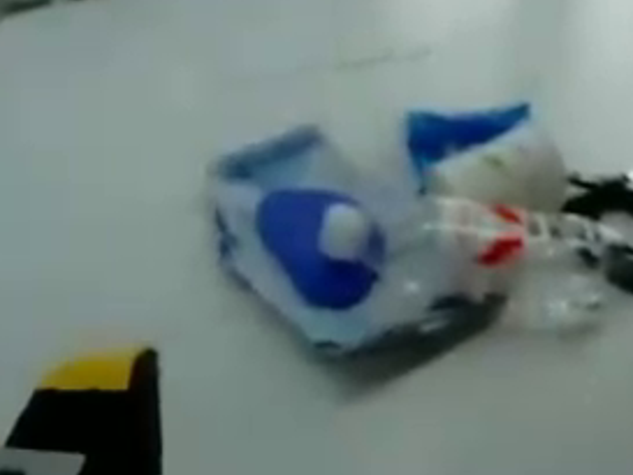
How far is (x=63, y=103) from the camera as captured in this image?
528mm

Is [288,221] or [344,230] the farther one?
[288,221]

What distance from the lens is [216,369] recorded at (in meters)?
0.267

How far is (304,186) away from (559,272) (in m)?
0.195

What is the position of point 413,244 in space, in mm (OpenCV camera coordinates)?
(64, 5, 324)

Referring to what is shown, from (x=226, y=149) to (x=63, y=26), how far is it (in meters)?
0.605

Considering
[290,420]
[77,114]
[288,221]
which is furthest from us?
[77,114]

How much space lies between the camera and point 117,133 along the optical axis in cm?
46.9

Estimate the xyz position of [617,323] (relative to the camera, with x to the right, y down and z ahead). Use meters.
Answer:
(0.183, 0.061, 0.263)

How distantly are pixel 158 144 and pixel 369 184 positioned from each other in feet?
0.691

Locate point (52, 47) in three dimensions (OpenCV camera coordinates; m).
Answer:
(-0.457, -0.282, 0.692)

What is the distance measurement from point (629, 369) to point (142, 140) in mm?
445

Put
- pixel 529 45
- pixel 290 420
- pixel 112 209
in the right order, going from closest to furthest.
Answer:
pixel 290 420 → pixel 112 209 → pixel 529 45

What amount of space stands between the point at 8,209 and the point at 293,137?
26.8 cm

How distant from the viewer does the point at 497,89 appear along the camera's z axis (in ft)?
1.702

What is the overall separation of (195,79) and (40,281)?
1.090 feet

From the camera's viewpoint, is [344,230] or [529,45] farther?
[529,45]

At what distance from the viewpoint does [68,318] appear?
292mm

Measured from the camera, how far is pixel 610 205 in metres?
0.343

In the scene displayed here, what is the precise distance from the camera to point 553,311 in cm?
27.9

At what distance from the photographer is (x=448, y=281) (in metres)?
0.268

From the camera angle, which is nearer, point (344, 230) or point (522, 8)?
point (344, 230)

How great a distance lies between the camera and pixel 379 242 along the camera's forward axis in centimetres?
31.5
